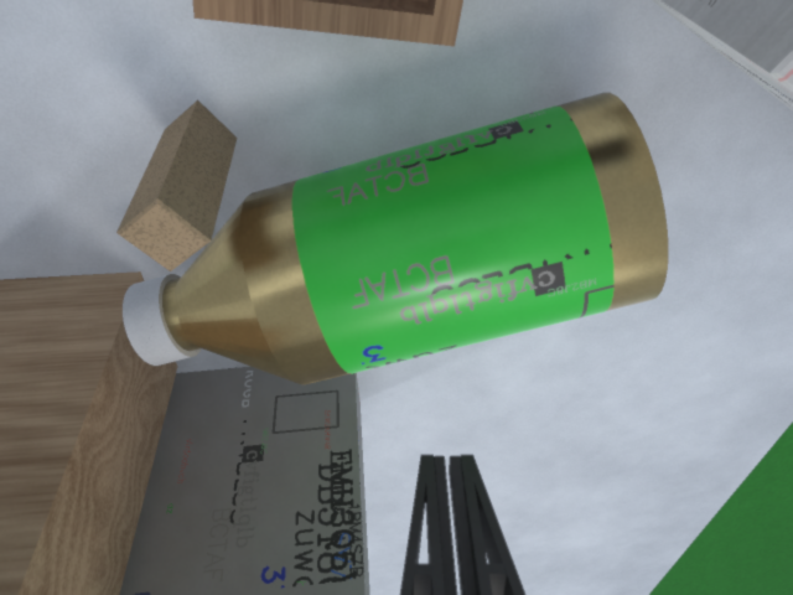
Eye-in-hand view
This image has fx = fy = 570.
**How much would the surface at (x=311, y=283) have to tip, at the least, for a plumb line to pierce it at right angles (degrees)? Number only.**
37

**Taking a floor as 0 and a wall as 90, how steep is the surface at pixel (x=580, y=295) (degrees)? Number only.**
7

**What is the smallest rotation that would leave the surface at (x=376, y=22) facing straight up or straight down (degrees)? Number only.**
0

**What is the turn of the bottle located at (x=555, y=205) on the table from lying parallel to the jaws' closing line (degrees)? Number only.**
15

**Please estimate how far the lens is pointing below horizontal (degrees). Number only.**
48

